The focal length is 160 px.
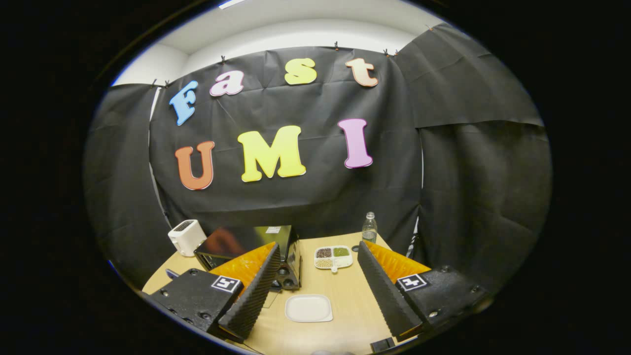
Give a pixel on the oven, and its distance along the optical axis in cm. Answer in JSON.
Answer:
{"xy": [263, 236], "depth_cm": 51.9}

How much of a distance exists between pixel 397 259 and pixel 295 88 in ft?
3.175

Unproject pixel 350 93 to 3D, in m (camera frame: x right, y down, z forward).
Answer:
(0.201, -0.585, 0.786)

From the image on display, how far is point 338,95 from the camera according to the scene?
2.569ft

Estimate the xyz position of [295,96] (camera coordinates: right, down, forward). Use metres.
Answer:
(-0.122, -0.543, 0.773)

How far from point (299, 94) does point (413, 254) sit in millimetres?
1529

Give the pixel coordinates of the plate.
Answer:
(309,308)

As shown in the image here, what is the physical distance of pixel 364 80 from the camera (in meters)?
0.771

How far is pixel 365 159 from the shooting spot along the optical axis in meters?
0.827

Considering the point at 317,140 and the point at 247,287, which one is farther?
the point at 317,140

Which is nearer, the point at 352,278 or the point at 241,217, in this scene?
the point at 352,278

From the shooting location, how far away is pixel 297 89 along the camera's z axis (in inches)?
30.14

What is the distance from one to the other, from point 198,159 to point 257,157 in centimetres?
39.2

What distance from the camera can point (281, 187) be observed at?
32.61 inches

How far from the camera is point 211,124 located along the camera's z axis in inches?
28.30

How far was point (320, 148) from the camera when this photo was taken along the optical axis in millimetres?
824

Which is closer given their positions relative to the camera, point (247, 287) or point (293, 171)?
point (247, 287)

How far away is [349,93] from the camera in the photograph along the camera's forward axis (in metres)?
0.786

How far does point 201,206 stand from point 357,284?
0.953m
